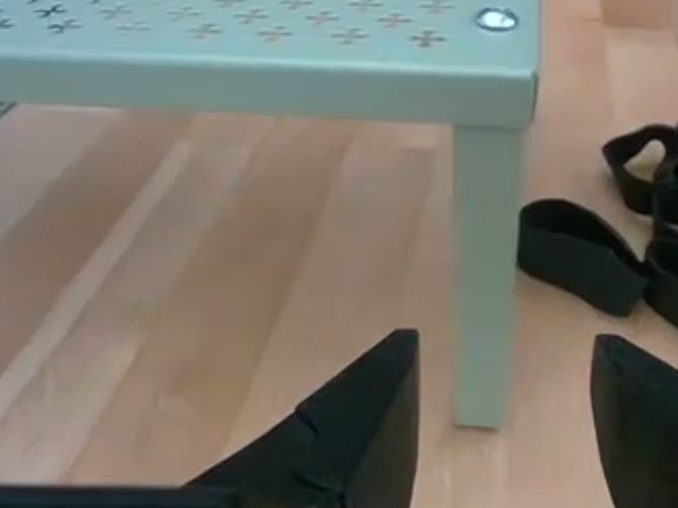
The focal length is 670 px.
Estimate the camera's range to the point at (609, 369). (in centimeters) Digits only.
9.0
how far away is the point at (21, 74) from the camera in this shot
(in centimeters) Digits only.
16.4
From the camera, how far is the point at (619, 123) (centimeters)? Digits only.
38.9
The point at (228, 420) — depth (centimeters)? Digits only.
25.5
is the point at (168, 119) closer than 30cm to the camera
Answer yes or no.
no
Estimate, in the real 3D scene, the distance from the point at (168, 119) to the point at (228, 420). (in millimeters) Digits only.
250
